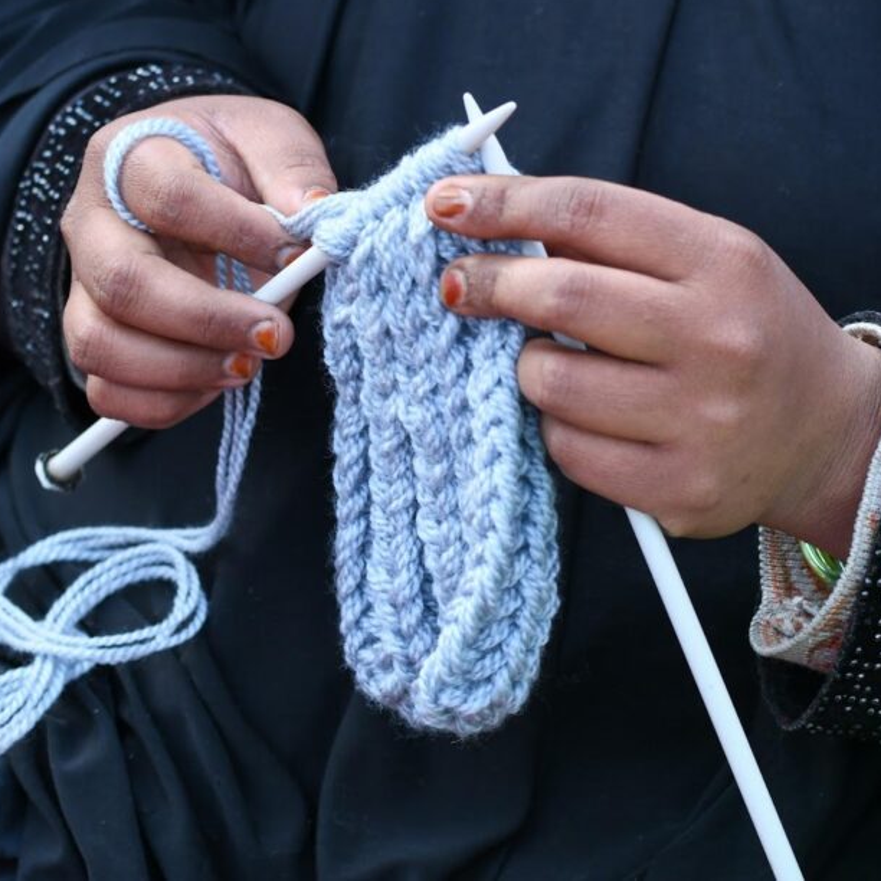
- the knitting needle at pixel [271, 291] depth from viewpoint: 58 cm
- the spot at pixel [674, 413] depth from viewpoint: 53 cm
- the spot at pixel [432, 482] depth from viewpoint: 57 cm
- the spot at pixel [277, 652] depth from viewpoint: 66 cm
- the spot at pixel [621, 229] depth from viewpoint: 52 cm
